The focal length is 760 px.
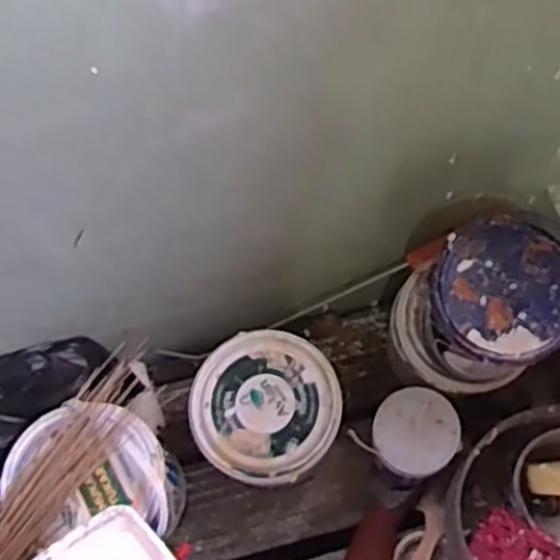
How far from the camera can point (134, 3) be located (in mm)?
557

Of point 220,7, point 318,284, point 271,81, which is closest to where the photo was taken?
point 220,7

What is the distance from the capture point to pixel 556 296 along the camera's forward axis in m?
0.758

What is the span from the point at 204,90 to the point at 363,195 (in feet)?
0.900

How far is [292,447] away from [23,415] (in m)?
0.323

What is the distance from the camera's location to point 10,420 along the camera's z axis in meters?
0.933

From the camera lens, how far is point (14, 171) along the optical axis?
2.224ft

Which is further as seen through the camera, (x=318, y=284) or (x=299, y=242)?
(x=318, y=284)

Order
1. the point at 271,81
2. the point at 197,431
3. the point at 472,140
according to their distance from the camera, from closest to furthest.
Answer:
the point at 271,81 < the point at 472,140 < the point at 197,431

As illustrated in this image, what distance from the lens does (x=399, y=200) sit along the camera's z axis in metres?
0.897

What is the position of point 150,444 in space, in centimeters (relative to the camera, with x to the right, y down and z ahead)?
(-14.7, 18.9, 89.1)

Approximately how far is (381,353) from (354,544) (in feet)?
0.909

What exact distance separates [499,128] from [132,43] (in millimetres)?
400

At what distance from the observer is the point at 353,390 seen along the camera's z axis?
3.628 ft

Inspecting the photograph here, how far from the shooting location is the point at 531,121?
79.2cm

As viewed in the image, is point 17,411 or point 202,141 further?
point 17,411

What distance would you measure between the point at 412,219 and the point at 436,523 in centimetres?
39.7

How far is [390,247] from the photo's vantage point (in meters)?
0.999

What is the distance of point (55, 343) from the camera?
97.7 centimetres

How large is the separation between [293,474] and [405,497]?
0.667 feet

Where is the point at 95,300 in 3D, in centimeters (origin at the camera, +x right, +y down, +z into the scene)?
(-21.2, 2.4, 91.0)

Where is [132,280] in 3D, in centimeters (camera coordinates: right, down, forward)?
(-16.5, 0.0, 88.2)

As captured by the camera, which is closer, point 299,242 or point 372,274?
point 299,242
